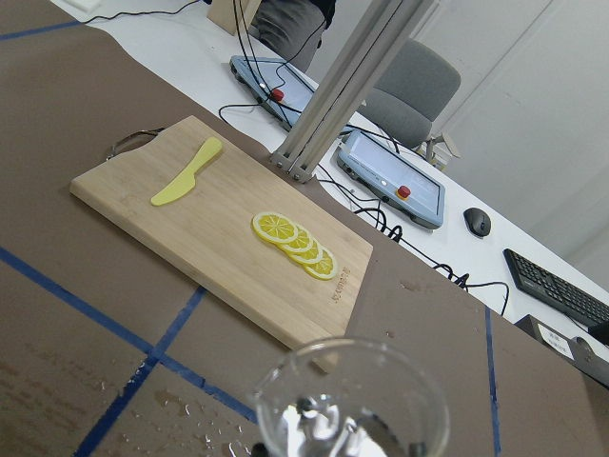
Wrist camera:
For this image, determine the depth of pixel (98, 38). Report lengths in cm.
around 67.2 centimetres
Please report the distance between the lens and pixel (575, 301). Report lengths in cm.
around 117.1 centimetres
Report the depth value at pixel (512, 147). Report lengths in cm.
around 244.8 centimetres
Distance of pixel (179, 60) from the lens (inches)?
around 38.7 inches
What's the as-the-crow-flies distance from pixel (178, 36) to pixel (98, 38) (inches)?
around 16.6 inches
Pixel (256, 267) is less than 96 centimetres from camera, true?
yep
